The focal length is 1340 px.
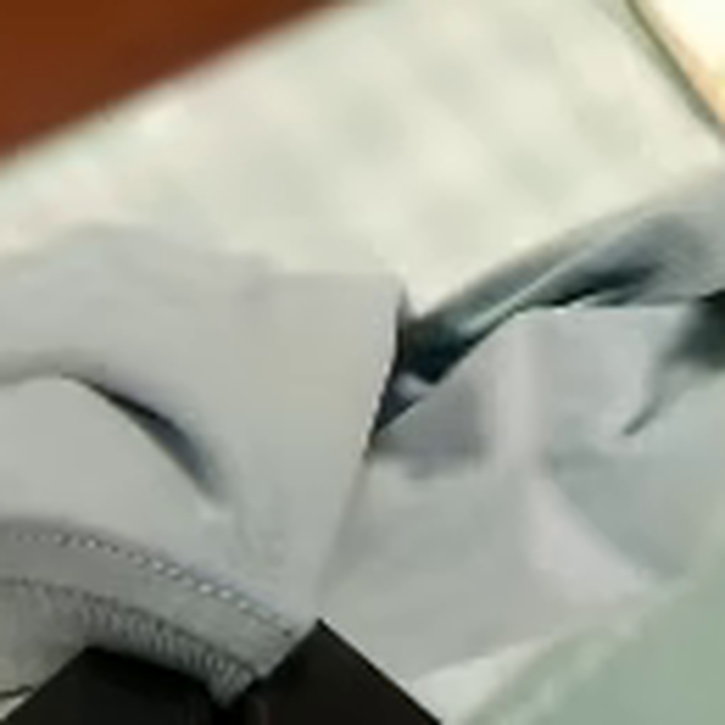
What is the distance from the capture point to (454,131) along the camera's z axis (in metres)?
0.798

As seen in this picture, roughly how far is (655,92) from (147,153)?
34.3 cm

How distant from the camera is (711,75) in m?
0.863

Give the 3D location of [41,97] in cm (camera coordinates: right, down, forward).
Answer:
(-17.3, -14.3, 71.7)

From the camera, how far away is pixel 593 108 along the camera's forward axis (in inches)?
33.32

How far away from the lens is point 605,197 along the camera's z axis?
32.24 inches

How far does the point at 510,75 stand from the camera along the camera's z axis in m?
0.832

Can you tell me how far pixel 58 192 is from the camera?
2.251 ft

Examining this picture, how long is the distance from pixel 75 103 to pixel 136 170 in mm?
55

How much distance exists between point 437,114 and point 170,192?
0.588 feet

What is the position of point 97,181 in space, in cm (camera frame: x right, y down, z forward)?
(-13.9, -9.5, 69.7)

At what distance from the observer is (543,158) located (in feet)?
2.667

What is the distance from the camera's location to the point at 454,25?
2.730 ft

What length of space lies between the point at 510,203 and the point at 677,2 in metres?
0.197

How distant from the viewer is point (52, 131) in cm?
71.1

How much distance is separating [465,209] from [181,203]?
0.168 m

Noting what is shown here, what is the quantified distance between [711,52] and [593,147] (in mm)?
106

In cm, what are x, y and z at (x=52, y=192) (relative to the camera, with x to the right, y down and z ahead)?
(-16.0, -8.8, 68.5)
